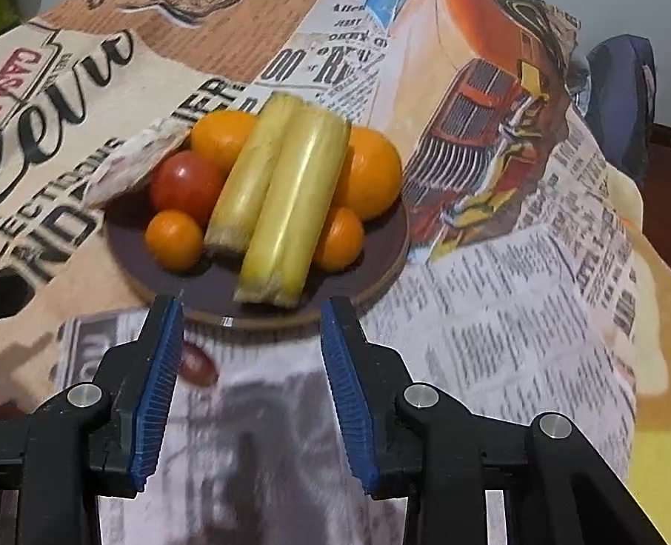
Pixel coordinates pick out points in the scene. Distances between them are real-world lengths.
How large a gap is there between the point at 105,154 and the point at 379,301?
0.250 metres

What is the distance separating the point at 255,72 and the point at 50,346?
322mm

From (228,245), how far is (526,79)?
345 mm

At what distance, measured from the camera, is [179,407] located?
0.212 meters

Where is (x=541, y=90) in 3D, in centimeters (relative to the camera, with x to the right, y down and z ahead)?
(21.4, -16.8, 39.9)

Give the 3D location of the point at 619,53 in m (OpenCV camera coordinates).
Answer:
(0.846, -0.557, 1.012)

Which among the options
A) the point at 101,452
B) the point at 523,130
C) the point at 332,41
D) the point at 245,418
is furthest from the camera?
the point at 332,41

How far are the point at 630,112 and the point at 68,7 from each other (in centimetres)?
132.3

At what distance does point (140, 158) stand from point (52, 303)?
10.5 centimetres

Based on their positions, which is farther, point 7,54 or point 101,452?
point 7,54

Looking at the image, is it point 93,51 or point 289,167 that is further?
point 93,51

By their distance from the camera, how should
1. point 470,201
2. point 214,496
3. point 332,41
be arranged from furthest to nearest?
point 332,41 → point 470,201 → point 214,496

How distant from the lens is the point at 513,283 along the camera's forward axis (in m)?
0.269

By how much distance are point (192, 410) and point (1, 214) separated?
0.215 metres

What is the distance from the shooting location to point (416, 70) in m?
0.392

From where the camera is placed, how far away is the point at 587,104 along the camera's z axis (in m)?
0.594

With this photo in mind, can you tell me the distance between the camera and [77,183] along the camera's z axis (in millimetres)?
297

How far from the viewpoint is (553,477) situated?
0.065 meters

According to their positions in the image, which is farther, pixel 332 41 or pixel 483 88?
pixel 332 41

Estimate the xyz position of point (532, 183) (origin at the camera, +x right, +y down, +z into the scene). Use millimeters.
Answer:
(155, -62, 327)

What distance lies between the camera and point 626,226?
1.026ft

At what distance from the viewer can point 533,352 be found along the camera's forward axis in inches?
9.49

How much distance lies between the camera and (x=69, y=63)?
38.9 centimetres
